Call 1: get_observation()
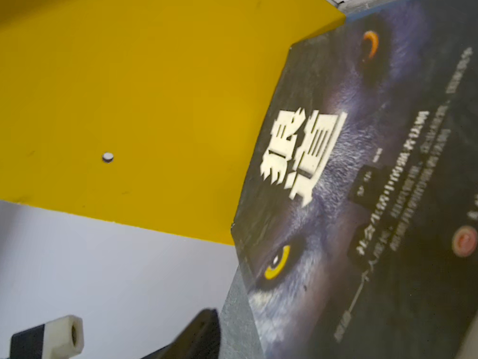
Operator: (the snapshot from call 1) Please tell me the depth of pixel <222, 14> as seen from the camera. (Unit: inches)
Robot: 8.8 inches.
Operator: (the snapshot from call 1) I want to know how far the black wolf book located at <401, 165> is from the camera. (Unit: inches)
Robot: 3.3 inches.
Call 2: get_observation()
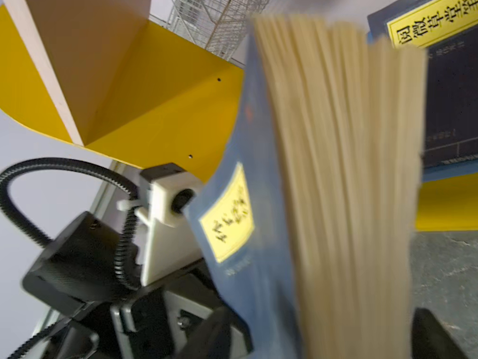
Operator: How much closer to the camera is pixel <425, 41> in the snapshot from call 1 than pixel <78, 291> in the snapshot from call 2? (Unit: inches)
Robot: 9.2 inches.
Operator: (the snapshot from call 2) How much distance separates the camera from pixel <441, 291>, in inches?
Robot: 12.8 inches.
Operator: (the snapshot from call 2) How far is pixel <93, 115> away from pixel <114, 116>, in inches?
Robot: 1.5 inches.
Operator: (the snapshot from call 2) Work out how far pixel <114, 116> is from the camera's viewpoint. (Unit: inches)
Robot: 19.1 inches.
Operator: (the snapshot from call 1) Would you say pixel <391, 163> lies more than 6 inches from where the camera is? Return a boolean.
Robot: False
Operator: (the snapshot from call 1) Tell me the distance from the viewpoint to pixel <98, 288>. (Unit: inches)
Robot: 25.0 inches.
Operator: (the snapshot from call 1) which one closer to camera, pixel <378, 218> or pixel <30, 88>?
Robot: Pixel <378, 218>.
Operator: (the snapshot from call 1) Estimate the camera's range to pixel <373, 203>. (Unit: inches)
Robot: 3.6 inches.
